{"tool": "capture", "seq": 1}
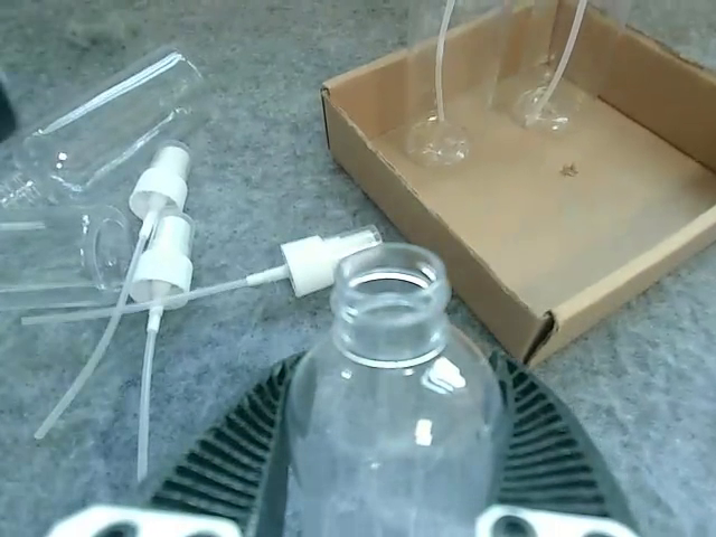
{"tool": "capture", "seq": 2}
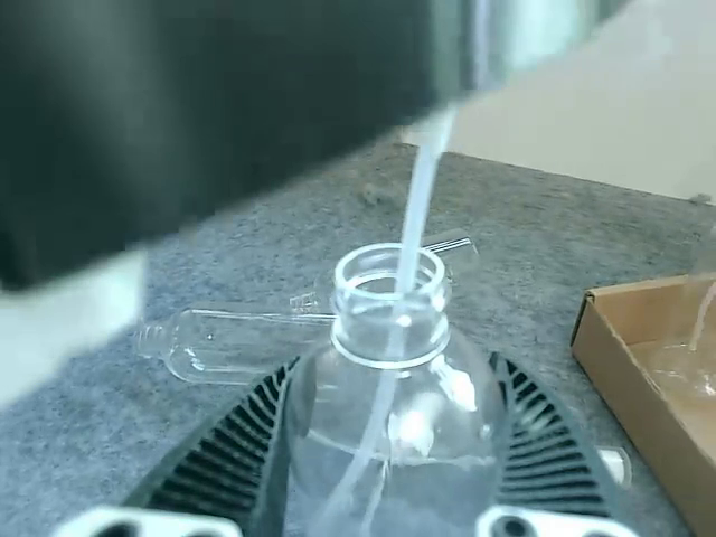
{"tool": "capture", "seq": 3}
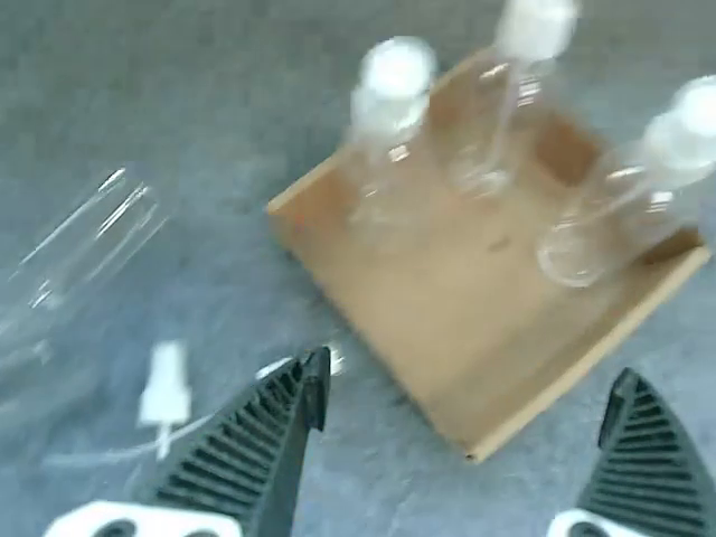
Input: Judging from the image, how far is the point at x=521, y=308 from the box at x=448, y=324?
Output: 4.2 centimetres
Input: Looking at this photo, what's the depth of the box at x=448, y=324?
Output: 27.5 centimetres
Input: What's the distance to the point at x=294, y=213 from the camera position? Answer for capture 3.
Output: 26.3 centimetres
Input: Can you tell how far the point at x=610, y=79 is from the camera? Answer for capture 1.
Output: 27.6 centimetres
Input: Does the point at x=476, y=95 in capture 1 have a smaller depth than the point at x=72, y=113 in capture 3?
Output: Yes
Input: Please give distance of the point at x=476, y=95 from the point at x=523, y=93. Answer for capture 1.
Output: 3.7 centimetres
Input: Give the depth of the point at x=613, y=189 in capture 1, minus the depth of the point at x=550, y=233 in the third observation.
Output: -4.2 centimetres
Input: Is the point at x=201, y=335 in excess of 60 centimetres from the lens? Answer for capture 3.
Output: No
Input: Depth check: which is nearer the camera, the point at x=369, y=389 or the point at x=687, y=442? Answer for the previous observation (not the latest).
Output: The point at x=369, y=389
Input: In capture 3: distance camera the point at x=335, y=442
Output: 25.9 centimetres
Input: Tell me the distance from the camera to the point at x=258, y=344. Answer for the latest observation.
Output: 27.7 centimetres
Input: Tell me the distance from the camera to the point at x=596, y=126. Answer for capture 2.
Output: 41.8 centimetres
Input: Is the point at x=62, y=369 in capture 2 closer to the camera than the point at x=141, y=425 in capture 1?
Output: No
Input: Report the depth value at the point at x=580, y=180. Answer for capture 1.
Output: 25.2 centimetres
